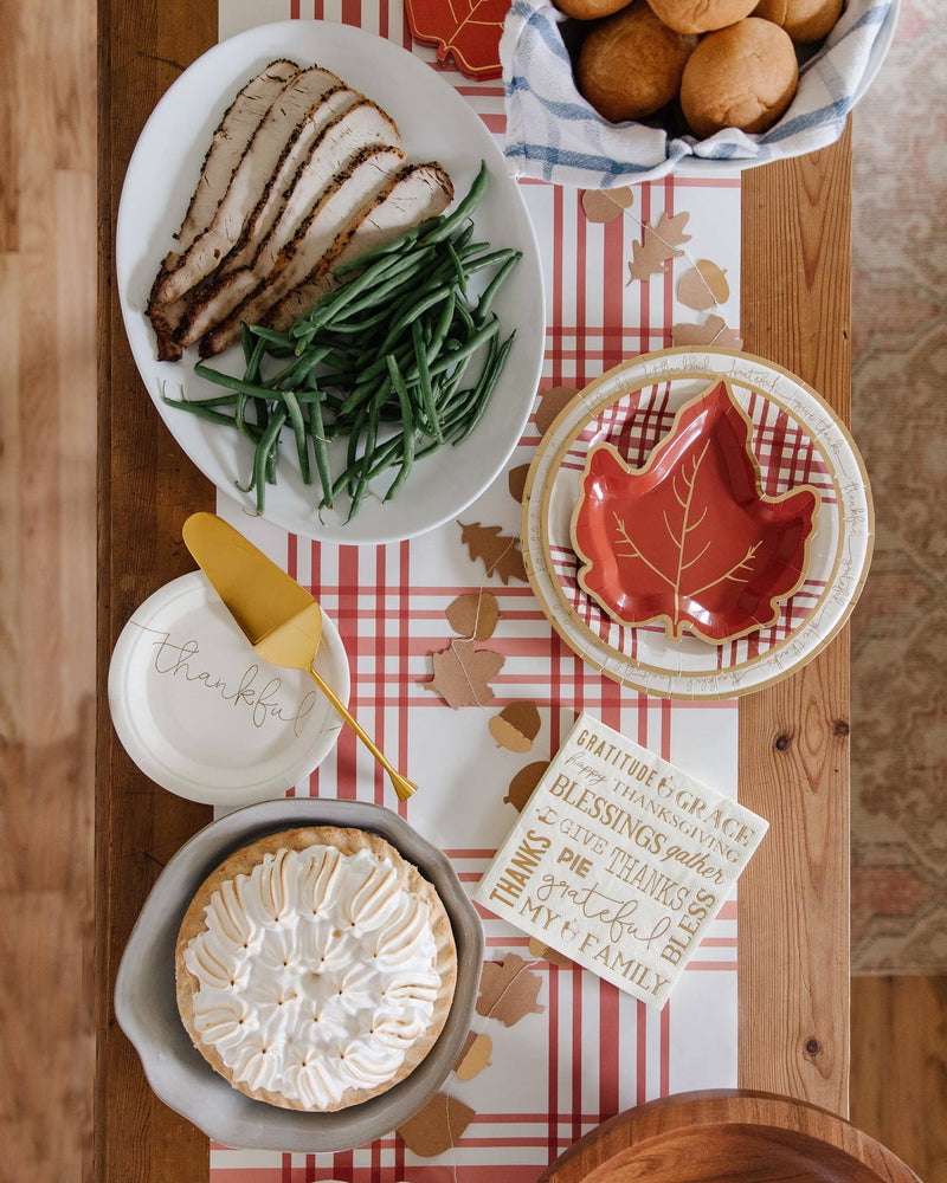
| the pile of green beans depth (from camera) | 1050 millimeters. |
| the gray ceramic pie dish depth (from camera) | 1044 millimeters. |
| the gold pie server depth (from camera) | 1095 millimeters. |
| the surface at (768, 46) depth (from camera) | 926 millimeters. |
| the sliced roasted turkey at (217, 183) depth (from camera) | 1043 millimeters. |
| the surface at (804, 853) depth (from camera) | 1144 millimeters. |
